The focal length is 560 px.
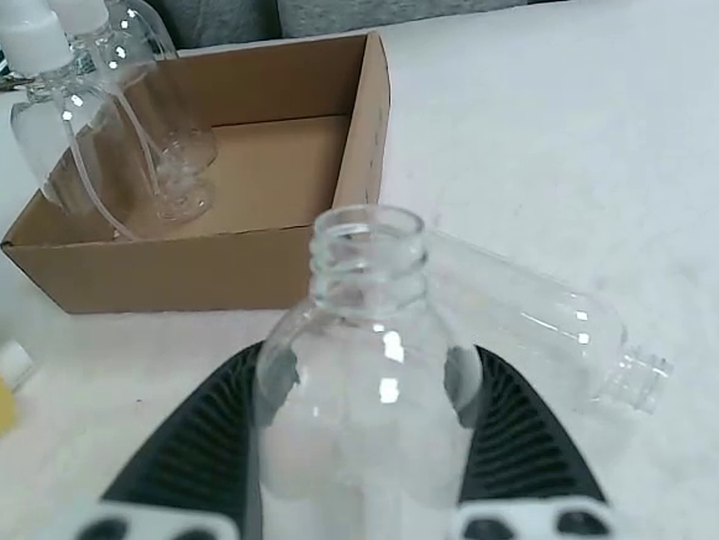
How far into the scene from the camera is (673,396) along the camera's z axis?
19.5 cm

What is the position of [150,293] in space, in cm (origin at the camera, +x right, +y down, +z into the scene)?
(-9.5, 1.1, 25.6)

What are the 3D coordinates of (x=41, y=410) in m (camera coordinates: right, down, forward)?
(-0.135, 0.060, 0.242)

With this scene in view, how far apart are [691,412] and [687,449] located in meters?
0.014

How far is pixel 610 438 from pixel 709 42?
276 millimetres

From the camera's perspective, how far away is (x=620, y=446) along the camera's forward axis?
18.8cm

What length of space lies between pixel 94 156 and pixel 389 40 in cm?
23.7

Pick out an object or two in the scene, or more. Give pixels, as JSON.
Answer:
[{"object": "upright open bottle", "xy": [363, 330]}]

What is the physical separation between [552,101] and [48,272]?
27.8 cm

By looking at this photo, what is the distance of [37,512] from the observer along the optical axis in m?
0.212

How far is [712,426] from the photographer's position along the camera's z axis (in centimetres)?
18.6

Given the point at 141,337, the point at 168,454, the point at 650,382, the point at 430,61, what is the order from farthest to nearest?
the point at 430,61 → the point at 141,337 → the point at 650,382 → the point at 168,454

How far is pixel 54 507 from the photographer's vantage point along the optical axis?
21.2 cm

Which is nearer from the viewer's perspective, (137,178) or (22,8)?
(22,8)

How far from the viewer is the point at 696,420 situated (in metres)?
0.189

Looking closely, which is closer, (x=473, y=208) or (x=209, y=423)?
(x=209, y=423)

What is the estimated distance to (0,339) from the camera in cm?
27.4

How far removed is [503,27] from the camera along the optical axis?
389 millimetres
